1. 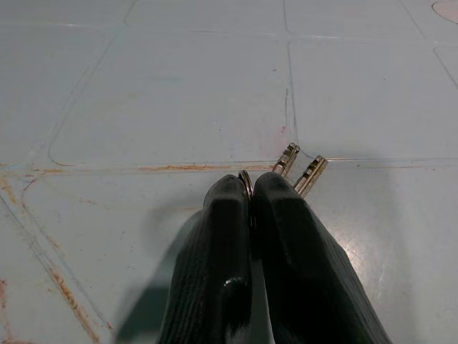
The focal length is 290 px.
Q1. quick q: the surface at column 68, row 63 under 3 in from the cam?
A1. no

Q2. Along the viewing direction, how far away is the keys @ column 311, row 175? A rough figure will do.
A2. It's about 5 in away.

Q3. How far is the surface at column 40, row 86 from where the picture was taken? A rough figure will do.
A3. 5 in, roughly.

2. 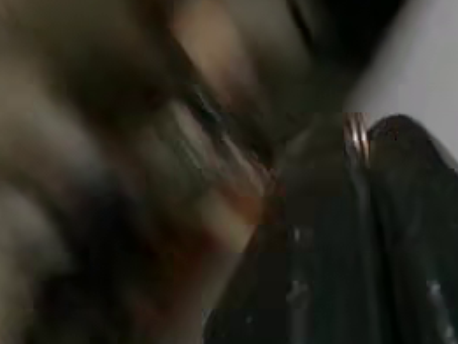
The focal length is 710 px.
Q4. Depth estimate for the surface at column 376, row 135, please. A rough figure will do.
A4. 4 in, roughly.

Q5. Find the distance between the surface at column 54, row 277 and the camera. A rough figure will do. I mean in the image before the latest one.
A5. It's about 4 in away.

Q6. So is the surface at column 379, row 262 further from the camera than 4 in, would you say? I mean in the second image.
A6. no

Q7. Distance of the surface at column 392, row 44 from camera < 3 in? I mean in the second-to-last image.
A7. no

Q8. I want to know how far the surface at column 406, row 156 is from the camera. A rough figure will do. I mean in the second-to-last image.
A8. It's roughly 5 in from the lens.

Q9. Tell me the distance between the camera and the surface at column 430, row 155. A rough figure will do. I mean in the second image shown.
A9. 3 in, roughly.

